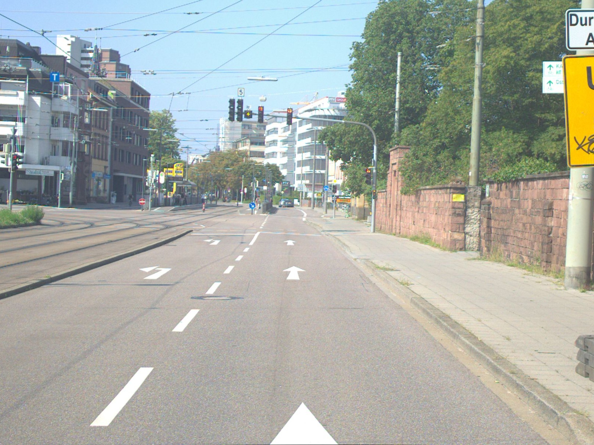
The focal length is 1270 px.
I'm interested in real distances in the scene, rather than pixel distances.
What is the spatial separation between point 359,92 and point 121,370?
64507mm

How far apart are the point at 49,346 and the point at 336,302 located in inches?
269

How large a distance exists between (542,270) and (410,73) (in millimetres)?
46191

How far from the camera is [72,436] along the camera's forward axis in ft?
26.4

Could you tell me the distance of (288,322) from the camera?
15700 mm

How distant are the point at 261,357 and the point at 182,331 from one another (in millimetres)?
2666

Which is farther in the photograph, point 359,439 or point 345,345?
point 345,345

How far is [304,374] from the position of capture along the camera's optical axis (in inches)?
434

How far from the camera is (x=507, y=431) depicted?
8320mm

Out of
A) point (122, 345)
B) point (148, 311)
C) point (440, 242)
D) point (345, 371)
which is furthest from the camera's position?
point (440, 242)

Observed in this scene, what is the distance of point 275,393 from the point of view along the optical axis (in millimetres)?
9863

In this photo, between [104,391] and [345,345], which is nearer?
[104,391]

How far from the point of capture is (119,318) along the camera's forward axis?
52.5ft

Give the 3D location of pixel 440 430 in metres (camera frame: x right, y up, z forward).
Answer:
(0.94, -1.35, 8.31)

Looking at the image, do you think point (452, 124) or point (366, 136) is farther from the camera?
point (366, 136)

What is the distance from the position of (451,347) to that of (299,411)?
4361mm

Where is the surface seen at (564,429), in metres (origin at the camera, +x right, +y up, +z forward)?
(1.76, -1.36, 8.35)

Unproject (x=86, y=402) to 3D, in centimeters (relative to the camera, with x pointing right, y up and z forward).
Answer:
(-154, -131, 933)

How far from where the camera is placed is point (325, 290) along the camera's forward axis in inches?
852

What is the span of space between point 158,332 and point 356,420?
6093 millimetres

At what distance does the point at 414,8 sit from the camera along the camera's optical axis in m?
73.4

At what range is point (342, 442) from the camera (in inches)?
312

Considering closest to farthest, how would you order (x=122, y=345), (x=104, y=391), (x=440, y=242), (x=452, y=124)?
(x=104, y=391) → (x=122, y=345) → (x=440, y=242) → (x=452, y=124)
